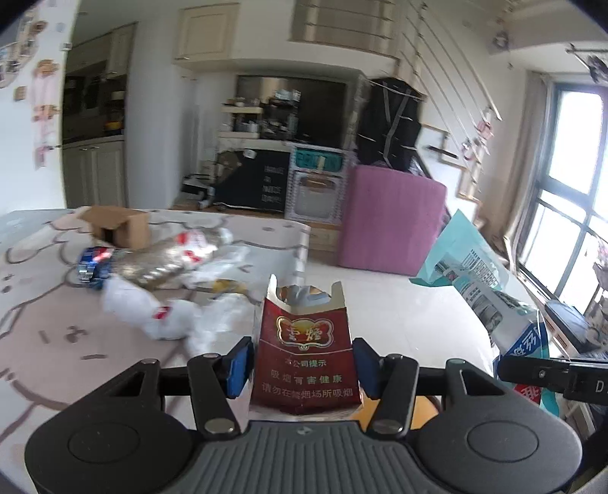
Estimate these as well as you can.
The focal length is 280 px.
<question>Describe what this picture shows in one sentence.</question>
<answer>A black gripper with blue pads is positioned around an open dark red cigarette pack, with crumpled packaging, a small brown box and a bright living space with a staircase beyond.</answer>
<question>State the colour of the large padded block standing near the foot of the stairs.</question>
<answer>The padded block is purple.</answer>
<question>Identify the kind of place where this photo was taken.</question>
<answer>It was taken inside a home with a staircase, cabinets and a large window.</answer>
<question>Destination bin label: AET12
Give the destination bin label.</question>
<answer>AET12</answer>
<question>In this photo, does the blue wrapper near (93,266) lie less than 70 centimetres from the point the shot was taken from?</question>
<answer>yes</answer>
